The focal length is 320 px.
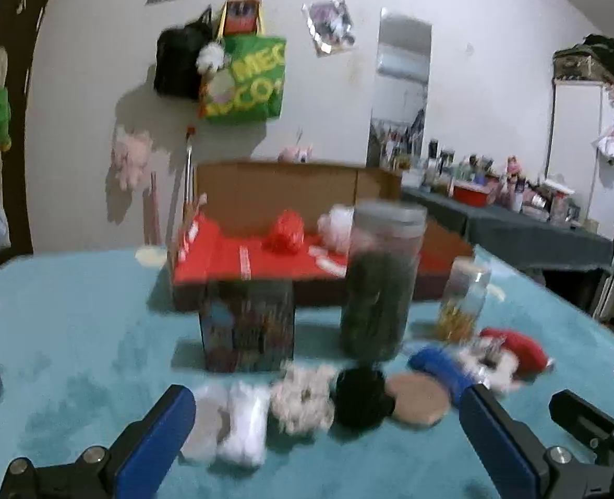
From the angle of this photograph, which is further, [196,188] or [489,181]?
[489,181]

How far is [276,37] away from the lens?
3.509 feet

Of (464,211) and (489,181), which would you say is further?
(489,181)

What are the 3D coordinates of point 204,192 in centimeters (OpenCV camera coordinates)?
(-16.9, -9.8, 50.7)

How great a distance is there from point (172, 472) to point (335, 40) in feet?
5.147

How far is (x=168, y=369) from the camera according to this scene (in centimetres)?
21.8

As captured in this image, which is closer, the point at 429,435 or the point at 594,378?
the point at 429,435

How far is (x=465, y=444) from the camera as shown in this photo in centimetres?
15.8

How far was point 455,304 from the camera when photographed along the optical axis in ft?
0.889

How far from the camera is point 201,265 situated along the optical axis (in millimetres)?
366

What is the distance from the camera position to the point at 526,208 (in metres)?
1.203

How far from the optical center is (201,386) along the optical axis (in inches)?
7.98

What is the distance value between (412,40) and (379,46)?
0.625 feet

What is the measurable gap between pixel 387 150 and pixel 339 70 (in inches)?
17.70

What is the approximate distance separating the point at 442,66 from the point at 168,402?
178.5 centimetres

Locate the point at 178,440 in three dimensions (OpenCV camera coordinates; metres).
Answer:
(-0.044, 0.060, 0.085)

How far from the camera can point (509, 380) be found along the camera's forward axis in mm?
204

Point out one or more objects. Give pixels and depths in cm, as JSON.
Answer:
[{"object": "cream scrunchie", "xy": [302, 403], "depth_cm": 15.9}, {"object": "black pom-pom", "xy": [360, 398], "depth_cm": 17.0}, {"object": "blue roll", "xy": [441, 369], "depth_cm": 21.6}, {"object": "red puff", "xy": [287, 234], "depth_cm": 46.3}, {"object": "smaller jar", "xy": [464, 301], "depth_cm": 26.4}, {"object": "dark printed box", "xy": [248, 328], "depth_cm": 21.0}]
